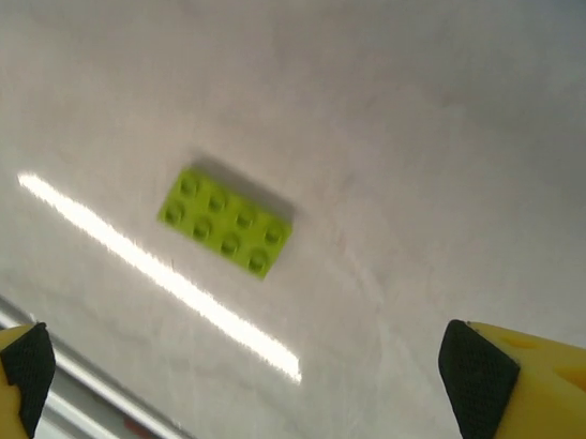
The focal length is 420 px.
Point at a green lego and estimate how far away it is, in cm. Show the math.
Position in the image: (225, 222)
Opposite edges: (171, 188), (280, 252)
Size in the image = √((280 − 171)² + (252 − 188)²) = 126 px
Actual size ≈ 6.3 cm
Depth = focal length × actual size / size in the image = 420 × 6.3 / 126 = 21.0 cm
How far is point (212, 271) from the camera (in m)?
0.234
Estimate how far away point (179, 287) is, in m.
0.237
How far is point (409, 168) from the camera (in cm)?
21.9
